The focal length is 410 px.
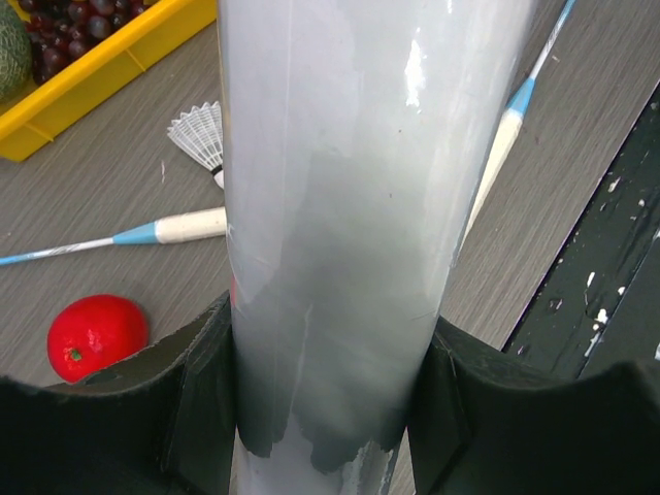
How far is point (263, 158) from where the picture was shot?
7.1cm

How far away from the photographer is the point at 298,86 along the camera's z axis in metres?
0.063

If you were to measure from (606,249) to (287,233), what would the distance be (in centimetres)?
38.9

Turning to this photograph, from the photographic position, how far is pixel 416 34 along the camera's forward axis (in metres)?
0.057

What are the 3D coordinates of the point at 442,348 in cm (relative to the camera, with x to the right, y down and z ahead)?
(2.5, 2.2, 8.9)

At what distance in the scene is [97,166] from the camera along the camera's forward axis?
42.7cm

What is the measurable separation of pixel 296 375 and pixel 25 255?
16.96 inches

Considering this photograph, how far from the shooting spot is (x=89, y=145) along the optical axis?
1.419 feet

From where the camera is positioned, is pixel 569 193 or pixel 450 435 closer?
pixel 450 435

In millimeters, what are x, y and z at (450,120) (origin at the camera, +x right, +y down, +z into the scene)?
(19, -21, 64)

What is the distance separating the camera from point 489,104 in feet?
0.221

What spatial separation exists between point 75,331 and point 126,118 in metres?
0.238

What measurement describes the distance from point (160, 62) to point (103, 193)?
0.523 ft

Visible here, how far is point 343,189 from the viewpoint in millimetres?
68

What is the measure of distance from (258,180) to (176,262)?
1.158ft

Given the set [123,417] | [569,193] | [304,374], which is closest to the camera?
[123,417]

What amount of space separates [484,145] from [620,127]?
16.41 inches

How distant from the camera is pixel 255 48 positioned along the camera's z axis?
0.065 metres

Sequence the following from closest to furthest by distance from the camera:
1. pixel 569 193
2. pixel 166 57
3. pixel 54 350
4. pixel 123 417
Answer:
pixel 123 417 → pixel 54 350 → pixel 569 193 → pixel 166 57

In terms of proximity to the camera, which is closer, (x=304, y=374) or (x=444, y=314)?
(x=304, y=374)

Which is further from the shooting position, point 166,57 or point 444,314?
point 166,57

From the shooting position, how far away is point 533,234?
374 millimetres

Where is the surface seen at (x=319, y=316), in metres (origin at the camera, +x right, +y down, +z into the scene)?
(-0.002, 0.013, 0.081)
